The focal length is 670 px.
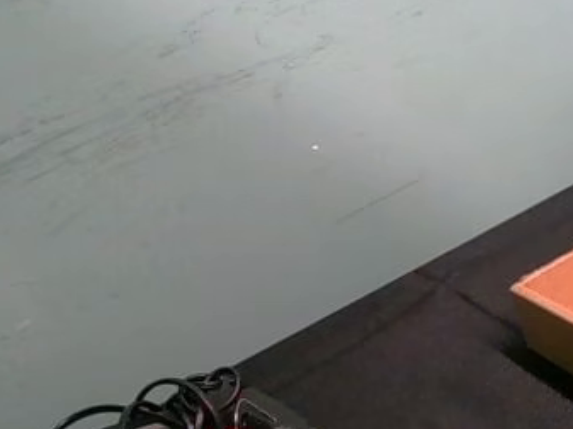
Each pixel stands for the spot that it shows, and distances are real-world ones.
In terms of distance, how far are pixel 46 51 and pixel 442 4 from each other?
408 mm

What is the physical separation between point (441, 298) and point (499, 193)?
1.359ft

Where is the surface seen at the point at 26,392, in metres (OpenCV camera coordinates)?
(-0.276, 0.189, 0.712)

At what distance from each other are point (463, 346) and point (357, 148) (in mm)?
391

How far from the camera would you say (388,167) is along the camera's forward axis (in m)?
0.759

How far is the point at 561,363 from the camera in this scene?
1.082 ft

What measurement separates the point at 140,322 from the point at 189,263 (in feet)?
0.276

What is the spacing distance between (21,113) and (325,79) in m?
0.303

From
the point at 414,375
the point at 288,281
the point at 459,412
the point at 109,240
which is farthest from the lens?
the point at 288,281

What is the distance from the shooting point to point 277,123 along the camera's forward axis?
28.02 inches

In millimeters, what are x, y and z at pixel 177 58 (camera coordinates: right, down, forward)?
(-106, -152, 670)

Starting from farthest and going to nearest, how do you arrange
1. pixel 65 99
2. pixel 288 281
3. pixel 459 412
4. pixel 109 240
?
pixel 288 281, pixel 109 240, pixel 65 99, pixel 459 412

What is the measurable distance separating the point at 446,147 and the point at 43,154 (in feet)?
1.426

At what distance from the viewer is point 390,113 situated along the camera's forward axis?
743 mm

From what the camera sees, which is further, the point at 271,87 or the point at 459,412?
the point at 271,87

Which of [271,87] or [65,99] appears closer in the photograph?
[65,99]

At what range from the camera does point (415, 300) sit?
0.445m

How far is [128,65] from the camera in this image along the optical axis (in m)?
0.660

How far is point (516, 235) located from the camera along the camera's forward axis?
18.60 inches

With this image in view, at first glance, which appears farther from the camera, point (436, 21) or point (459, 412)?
point (436, 21)

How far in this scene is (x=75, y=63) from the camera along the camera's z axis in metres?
0.647

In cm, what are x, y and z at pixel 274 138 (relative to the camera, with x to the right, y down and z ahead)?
(-1.2, -7.9, 71.5)

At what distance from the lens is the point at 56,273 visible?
0.690 metres
